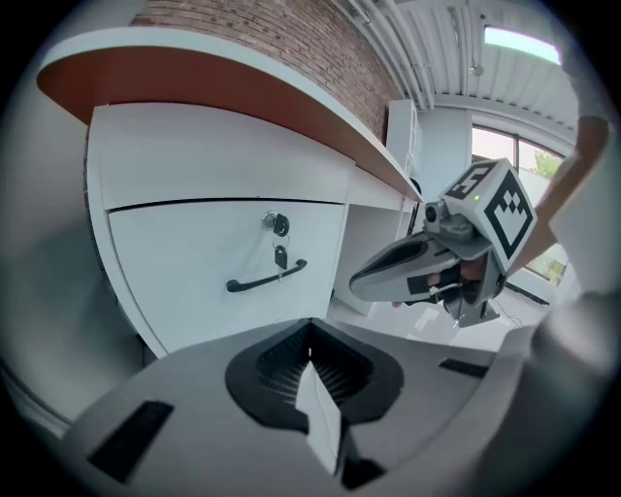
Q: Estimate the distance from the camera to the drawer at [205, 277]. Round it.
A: approx. 13 cm
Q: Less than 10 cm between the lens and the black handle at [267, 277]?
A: no
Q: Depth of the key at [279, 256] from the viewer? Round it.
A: approx. 16 cm
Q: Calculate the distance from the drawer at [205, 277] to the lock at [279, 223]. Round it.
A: approx. 9 cm
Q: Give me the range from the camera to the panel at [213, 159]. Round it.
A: approx. 10 cm
